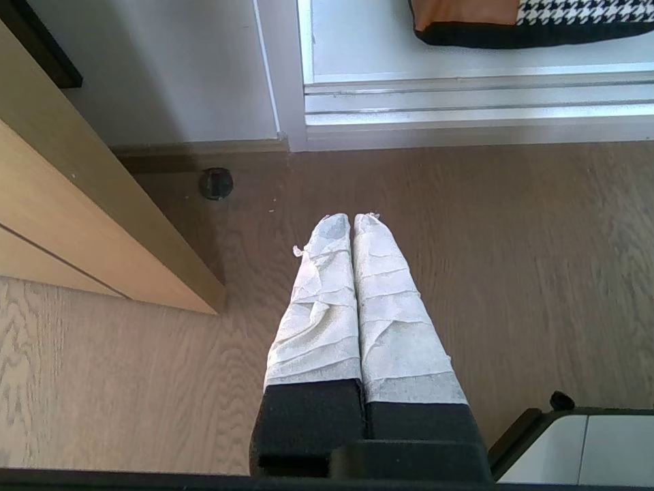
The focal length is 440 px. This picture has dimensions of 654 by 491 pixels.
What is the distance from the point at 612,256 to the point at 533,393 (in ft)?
0.92

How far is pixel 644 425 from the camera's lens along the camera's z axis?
443 mm

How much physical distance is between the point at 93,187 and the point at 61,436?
54.0 centimetres

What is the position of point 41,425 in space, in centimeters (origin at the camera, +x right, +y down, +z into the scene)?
(-44.9, 28.3, 66.9)

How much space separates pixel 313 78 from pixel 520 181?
0.42m

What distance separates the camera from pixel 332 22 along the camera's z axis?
86.1cm

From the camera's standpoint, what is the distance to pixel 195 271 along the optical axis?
55.7 centimetres

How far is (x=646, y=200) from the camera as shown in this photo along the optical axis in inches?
32.21

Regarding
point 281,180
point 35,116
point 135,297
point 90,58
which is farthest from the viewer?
point 281,180

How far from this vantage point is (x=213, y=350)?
2.327ft

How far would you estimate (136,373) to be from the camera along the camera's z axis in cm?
69.4

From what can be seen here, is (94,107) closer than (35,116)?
No

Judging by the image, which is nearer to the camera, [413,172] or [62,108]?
[62,108]

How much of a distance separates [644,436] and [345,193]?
0.54m

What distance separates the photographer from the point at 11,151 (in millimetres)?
262

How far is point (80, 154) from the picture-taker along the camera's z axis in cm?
30.1

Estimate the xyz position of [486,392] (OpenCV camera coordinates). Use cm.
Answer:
(24.7, 22.8, 69.9)

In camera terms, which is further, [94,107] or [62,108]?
[94,107]

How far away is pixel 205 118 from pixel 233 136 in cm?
6.5

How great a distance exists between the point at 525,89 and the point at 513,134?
0.08 m

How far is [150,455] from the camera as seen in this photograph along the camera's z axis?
0.66 meters

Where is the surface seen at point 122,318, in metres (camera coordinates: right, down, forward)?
(-0.341, 0.121, 0.723)

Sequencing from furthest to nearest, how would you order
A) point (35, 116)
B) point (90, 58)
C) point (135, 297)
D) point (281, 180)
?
point (281, 180) → point (135, 297) → point (90, 58) → point (35, 116)
